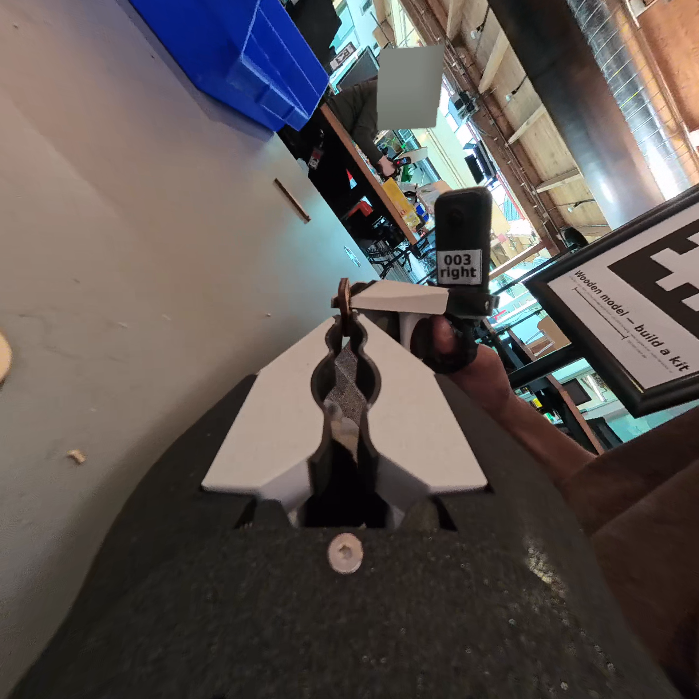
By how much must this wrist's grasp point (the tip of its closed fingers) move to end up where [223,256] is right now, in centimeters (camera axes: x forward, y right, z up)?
(1.2, -7.1, 3.8)

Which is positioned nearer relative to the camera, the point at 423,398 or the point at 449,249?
the point at 423,398

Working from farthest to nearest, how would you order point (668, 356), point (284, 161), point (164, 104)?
1. point (284, 161)
2. point (668, 356)
3. point (164, 104)

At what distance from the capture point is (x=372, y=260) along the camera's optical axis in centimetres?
274.6

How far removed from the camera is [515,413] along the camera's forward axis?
293 mm

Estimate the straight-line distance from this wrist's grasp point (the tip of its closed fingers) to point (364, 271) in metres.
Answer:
0.284

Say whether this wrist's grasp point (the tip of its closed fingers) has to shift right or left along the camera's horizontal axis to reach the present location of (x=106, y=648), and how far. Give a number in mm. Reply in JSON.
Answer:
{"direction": "left", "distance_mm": 33}

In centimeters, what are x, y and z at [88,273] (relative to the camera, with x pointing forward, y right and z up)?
(9.8, -8.7, 2.5)

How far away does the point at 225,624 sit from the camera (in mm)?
42

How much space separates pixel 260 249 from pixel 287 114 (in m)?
0.292

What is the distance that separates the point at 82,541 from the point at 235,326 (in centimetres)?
9.3

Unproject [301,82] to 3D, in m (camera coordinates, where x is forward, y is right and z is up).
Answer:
(0.407, -0.067, 0.371)

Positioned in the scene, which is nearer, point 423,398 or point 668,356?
point 423,398

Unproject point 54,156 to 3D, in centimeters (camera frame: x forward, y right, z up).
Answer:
(11.2, -11.2, 7.4)

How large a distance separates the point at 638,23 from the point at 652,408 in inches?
171.48

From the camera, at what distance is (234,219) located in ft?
0.642

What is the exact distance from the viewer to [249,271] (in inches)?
6.96

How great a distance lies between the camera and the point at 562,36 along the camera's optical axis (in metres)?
2.767

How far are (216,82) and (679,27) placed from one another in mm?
4446

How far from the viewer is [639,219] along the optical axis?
40.2cm

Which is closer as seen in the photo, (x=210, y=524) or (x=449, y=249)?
(x=210, y=524)

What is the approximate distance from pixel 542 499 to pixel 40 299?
5.41 inches

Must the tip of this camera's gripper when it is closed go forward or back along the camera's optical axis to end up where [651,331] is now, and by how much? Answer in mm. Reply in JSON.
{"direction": "forward", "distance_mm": 181}

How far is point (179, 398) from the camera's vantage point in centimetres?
10.0

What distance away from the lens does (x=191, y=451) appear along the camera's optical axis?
71 mm

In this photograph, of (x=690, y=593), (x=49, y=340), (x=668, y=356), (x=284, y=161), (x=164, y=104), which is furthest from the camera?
(x=284, y=161)

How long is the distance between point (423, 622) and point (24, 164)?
0.556 feet
